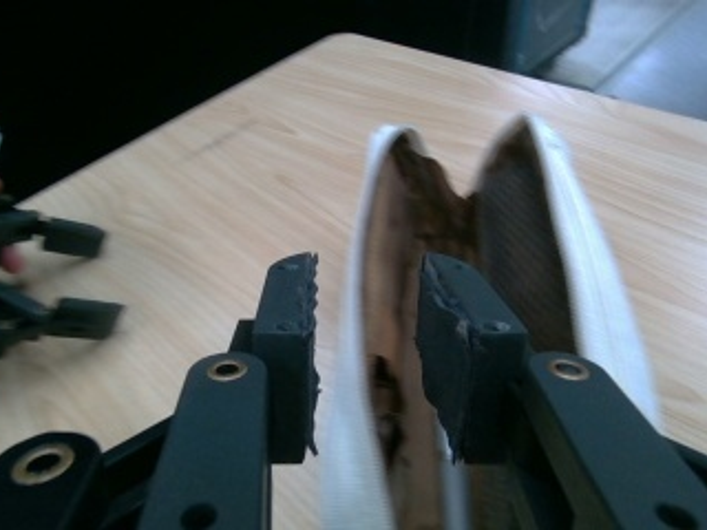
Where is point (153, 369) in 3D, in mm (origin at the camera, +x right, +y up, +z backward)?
(-116, -61, -272)

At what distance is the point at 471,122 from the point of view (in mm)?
415

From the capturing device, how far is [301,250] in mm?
328

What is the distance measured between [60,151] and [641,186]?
81.9 cm

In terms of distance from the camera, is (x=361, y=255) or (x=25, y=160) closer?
(x=361, y=255)

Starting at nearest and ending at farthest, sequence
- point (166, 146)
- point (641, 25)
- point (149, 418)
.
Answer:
1. point (149, 418)
2. point (166, 146)
3. point (641, 25)

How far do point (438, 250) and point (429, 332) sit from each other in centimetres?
20.9

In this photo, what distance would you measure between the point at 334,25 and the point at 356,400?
1.241 meters

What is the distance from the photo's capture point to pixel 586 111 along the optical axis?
1.348ft

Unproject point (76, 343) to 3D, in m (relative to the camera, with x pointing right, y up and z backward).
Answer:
(-0.173, -0.049, -0.290)

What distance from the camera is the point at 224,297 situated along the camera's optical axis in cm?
30.5

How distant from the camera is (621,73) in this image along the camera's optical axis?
5.454 ft

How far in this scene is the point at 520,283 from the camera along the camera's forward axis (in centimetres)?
20.3

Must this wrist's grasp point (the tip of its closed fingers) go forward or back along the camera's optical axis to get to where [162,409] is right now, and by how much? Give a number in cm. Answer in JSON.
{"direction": "forward", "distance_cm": 14.1}

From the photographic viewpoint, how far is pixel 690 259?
11.54 inches

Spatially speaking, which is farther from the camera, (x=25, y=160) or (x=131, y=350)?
(x=25, y=160)

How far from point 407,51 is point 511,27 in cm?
96.2

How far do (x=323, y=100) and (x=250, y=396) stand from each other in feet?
1.448

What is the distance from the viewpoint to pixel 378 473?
12.4 centimetres

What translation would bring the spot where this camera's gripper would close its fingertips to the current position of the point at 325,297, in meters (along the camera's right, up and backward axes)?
(-0.020, -0.013, -0.185)

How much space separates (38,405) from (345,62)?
0.431m

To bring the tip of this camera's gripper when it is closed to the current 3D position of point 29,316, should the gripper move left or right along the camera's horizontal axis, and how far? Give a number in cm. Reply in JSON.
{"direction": "left", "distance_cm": 17.4}

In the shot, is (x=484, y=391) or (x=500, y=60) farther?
(x=500, y=60)

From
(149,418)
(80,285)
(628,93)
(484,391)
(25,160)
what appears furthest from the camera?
(628,93)

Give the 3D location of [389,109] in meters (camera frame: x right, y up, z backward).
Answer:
(0.033, 0.143, -0.444)

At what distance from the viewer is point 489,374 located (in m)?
0.076

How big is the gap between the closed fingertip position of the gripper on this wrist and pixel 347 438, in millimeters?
45
